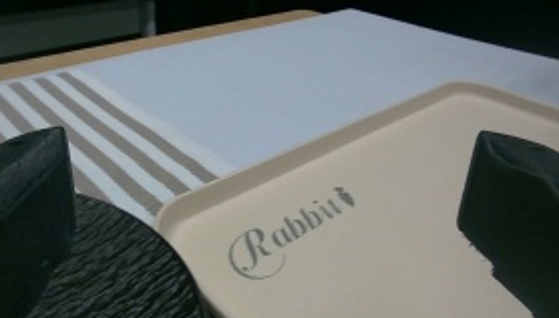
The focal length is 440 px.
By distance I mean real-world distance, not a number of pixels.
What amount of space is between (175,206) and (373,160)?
0.156 metres

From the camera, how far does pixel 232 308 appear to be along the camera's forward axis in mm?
198

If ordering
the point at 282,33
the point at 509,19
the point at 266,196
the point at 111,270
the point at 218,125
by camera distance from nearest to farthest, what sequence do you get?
1. the point at 111,270
2. the point at 266,196
3. the point at 218,125
4. the point at 282,33
5. the point at 509,19

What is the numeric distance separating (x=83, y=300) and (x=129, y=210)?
7.9cm

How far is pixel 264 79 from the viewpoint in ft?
1.491

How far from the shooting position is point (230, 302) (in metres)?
0.201

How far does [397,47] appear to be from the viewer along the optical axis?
60.1 centimetres

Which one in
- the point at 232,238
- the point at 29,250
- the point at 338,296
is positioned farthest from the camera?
the point at 232,238

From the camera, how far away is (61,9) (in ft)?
4.992

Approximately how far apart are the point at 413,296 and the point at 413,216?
6.8 centimetres

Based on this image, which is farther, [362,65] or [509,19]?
[509,19]

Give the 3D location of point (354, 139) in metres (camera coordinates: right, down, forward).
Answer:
(0.058, -0.015, 0.350)

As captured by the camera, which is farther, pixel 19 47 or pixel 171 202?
pixel 19 47

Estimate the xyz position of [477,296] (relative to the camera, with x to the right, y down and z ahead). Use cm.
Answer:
(9.7, 6.8, 22.4)

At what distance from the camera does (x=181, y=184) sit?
0.920 feet

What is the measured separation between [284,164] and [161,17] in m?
1.572

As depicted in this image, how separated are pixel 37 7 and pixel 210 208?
1578mm

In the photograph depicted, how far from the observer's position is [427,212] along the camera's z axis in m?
0.281

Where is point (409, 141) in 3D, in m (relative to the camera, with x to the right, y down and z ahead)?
(0.102, -0.013, 0.360)

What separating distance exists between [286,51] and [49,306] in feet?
1.404

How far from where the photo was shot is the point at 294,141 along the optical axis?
0.345 metres

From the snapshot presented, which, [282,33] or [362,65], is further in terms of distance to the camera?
[282,33]

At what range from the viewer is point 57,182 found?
78 mm
